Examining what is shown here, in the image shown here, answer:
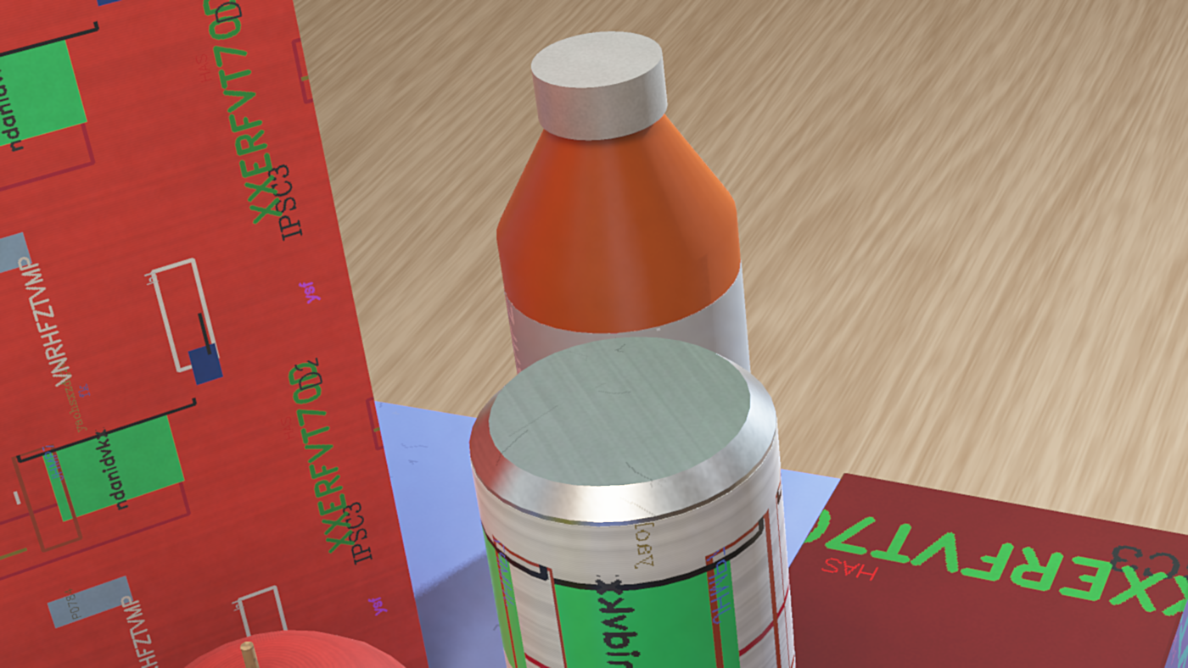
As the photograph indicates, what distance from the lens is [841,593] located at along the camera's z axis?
45.5 centimetres

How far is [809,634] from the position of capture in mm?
444

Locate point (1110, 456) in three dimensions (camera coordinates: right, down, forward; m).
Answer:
(0.407, 0.097, 1.583)

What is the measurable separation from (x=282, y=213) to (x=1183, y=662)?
0.731 feet

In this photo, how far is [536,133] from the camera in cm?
218.5

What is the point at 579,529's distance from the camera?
32.5 cm

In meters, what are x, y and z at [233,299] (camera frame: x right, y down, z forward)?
(-0.074, -0.007, 0.411)

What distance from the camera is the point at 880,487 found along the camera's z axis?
0.487 meters

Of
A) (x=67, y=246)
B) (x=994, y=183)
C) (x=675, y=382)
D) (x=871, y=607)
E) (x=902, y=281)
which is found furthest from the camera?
(x=994, y=183)

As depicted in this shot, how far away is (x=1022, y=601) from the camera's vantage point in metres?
0.446

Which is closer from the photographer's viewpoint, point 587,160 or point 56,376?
point 56,376

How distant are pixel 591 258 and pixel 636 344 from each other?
0.098 m

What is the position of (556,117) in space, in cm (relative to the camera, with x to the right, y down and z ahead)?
(-0.9, -4.9, 45.2)

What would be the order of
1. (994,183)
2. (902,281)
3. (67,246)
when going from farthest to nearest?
(994,183) > (902,281) > (67,246)

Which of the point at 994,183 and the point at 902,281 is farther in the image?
the point at 994,183

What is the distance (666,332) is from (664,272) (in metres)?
0.016

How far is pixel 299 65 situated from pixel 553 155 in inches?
3.23

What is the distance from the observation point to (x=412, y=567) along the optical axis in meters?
0.530

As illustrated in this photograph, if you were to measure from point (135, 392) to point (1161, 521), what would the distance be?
1221 mm

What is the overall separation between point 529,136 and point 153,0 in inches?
71.28

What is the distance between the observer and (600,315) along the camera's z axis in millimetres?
460

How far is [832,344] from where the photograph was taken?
1.764 m

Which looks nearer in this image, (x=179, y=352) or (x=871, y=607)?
(x=179, y=352)
